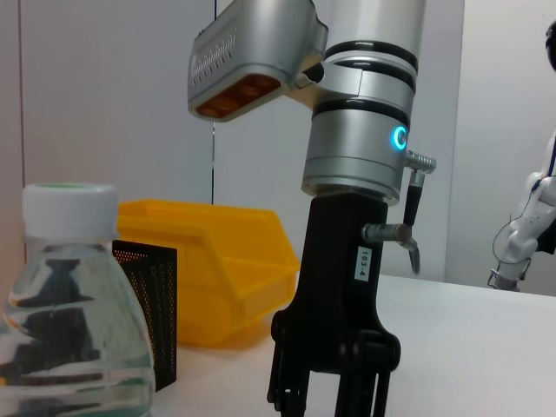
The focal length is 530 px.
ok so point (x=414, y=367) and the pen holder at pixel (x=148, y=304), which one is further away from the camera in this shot Point (x=414, y=367).
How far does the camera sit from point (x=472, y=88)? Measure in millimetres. 2432mm.
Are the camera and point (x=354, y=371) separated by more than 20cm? Yes.
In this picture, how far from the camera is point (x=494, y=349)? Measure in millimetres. 527mm.
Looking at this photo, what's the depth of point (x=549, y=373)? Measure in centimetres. 47.4cm.
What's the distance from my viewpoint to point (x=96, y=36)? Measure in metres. 0.660m.
